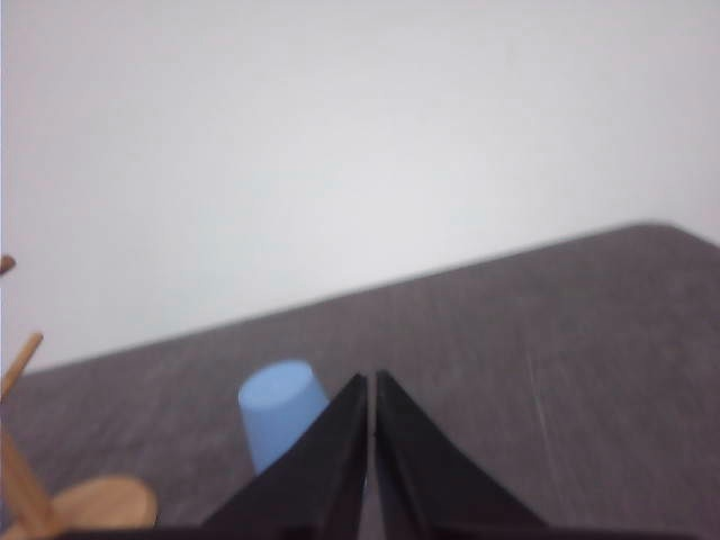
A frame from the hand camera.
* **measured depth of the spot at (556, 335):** 21.1 inches.
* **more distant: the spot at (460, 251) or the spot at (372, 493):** The spot at (460, 251).
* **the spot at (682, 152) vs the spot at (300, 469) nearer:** The spot at (300, 469).
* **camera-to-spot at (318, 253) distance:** 30.2 inches.
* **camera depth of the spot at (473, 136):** 27.7 inches.
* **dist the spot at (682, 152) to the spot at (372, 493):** 24.7 inches.
